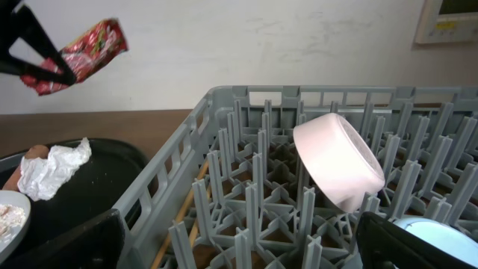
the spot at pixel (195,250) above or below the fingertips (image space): Below.
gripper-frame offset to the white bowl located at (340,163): Right: 10.4 cm, down: 5.7 cm and forward: 13.7 cm.
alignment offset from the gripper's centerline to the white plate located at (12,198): Left: 32.5 cm and down: 15.8 cm.
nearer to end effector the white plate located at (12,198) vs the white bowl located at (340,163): The white bowl.
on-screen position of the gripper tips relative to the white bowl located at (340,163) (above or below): Below.
